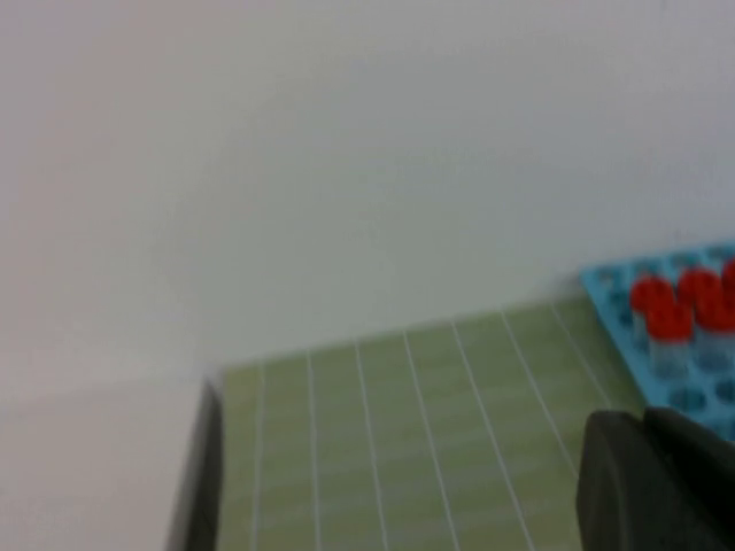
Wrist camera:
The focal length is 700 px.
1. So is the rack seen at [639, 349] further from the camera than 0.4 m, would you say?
yes
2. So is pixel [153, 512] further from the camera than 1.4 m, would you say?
no
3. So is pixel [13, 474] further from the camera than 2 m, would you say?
no
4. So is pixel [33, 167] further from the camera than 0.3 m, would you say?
yes
